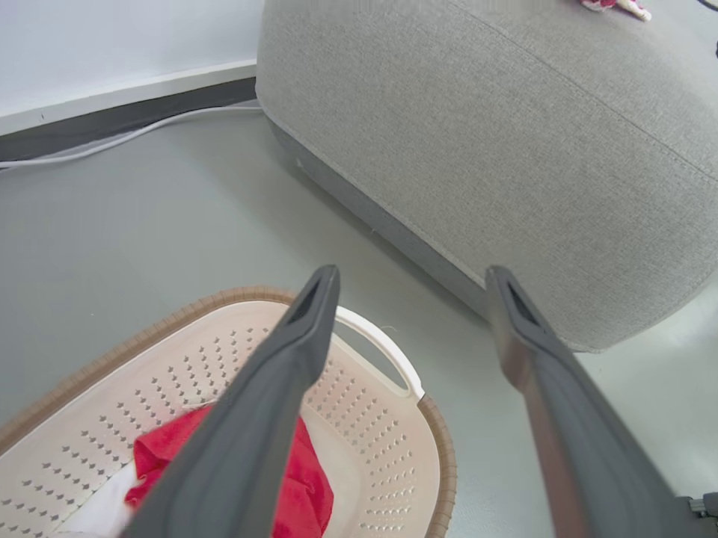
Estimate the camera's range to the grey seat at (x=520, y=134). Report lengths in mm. About 277 mm.
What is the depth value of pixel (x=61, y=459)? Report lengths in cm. About 23 cm.
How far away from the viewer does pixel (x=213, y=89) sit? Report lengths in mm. About 542 mm.
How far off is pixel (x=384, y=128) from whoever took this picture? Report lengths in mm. About 345 mm.
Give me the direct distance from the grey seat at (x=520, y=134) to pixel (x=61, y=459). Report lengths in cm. About 38 cm.
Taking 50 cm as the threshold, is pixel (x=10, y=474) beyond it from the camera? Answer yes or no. No.
